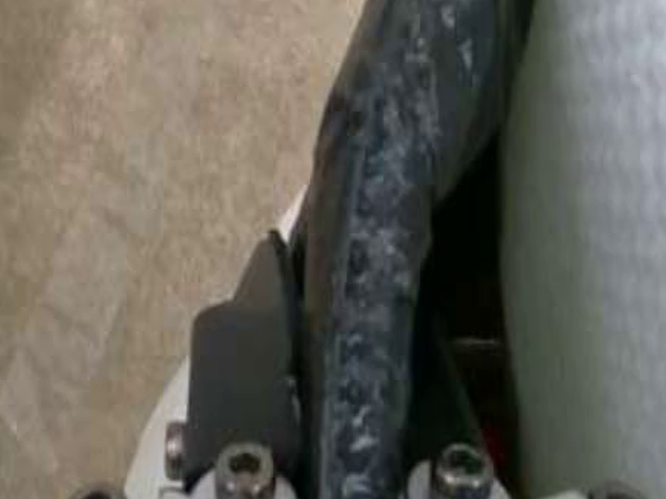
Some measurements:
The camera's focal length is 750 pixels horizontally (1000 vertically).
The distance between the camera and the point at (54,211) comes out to 50.1 centimeters.
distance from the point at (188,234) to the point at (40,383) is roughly 13.9 centimeters
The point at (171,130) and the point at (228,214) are 6.5 centimeters apart.
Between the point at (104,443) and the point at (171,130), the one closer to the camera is the point at (104,443).
